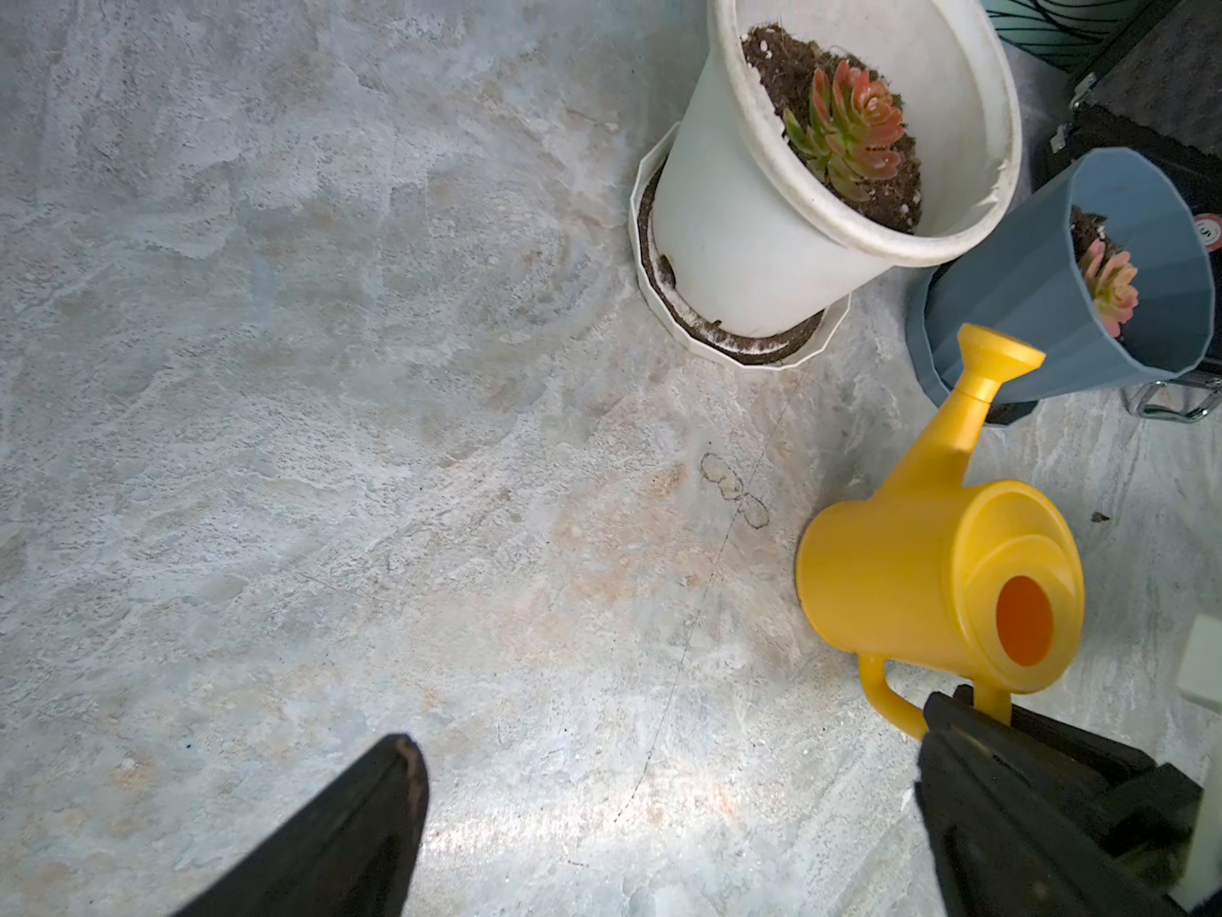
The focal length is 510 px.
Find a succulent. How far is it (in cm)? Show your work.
Location: (857, 125)
Edges: (811, 100), (898, 165)
Apparent span = sqrt((898 - 811)**2 + (165 - 100)**2) = 109 px
Actual span ~ 5.7 cm
Distance = focal length * actual span / apparent span = 510 * 5.7 / 109 = 26.7 cm
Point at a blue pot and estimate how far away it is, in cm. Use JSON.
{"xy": [1014, 288], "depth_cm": 32.3}
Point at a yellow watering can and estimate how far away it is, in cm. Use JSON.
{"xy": [938, 575], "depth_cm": 23.6}
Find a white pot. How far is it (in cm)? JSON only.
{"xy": [765, 246], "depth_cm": 24.6}
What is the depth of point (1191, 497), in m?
0.509
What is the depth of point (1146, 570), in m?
0.469
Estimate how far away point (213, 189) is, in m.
0.254
